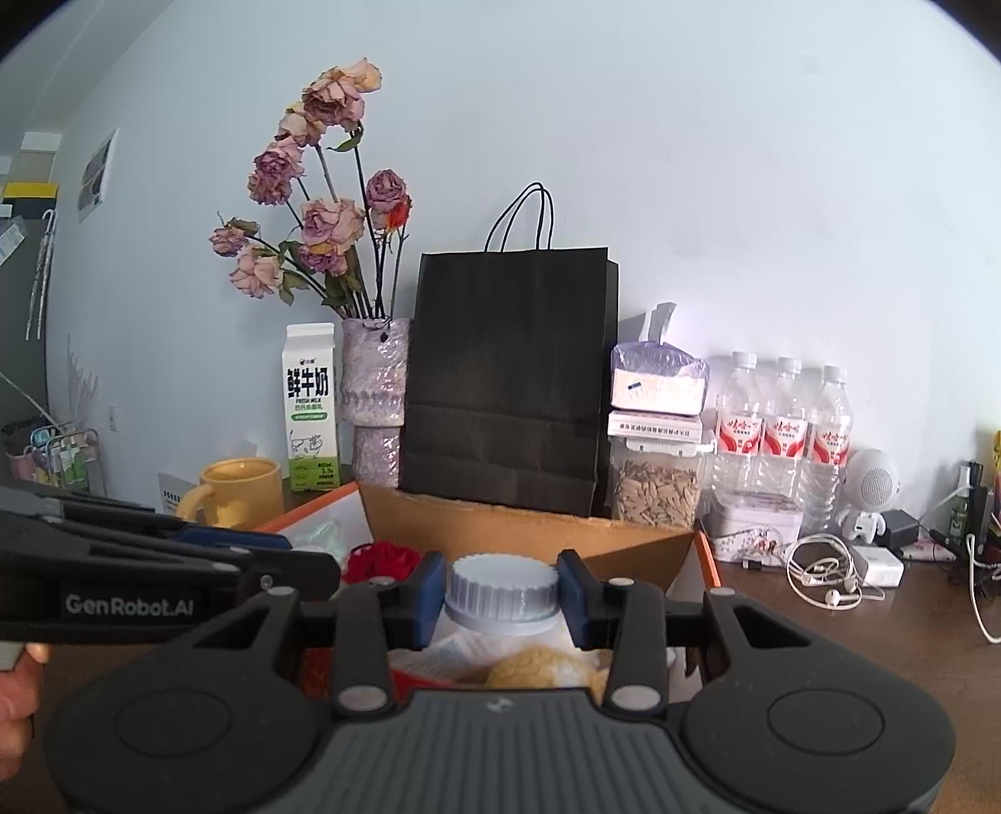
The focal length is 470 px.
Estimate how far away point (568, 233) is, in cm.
57.8
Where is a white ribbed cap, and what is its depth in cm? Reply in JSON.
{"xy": [508, 595], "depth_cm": 12.1}
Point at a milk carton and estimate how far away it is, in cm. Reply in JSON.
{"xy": [307, 360], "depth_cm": 58.2}
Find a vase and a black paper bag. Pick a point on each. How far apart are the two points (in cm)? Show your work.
Vase: at (373, 377), depth ≈ 60.0 cm
Black paper bag: at (512, 334), depth ≈ 53.8 cm
Gap across the image ≈ 18.7 cm
Depth gap = 60.0 - 53.8 = 6.2 cm
Straight-line distance = sqrt(gap across the image^2 + depth gap^2) = sqrt(18.7^2 + 6.2^2) = 19.7 cm
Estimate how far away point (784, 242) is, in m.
0.479
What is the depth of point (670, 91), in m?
0.474
